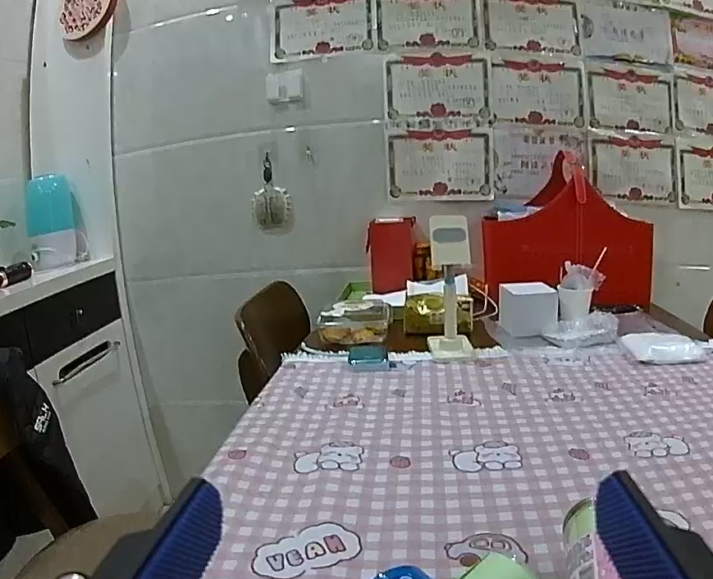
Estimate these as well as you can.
Q: Distance between the surface at (x=576, y=83) and the surface at (x=519, y=84) please
A rough figure will do. Spell it out.
A: six inches
Q: How far from the surface at (x=136, y=221) is the surface at (x=694, y=559)? A rough figure will do. Spell it out.
A: sixty-one inches
Q: In this image, which is closer: the surface at (x=136, y=221) or the surface at (x=576, y=83)?
A: the surface at (x=576, y=83)
Q: Where along the depth axis is the surface at (x=43, y=40), counting from the camera? A rough figure will do. Spell it out.
A: fifty-one inches
Q: Please tell me the depth of the surface at (x=519, y=84) as seen from the camera. A rough figure will do. Spell it out.
A: forty-eight inches
Q: How far is the surface at (x=27, y=274) from me, looking through this camera? A rough figure will do. Spell it out.
A: forty-six inches
Q: Where along the depth axis is the surface at (x=358, y=529), counting from the camera? A rough figure will do. Spell it out.
A: sixteen inches
Q: how far the surface at (x=27, y=274) from the surface at (x=43, y=40)
A rough figure will do. Spell it out.
A: thirty-two inches
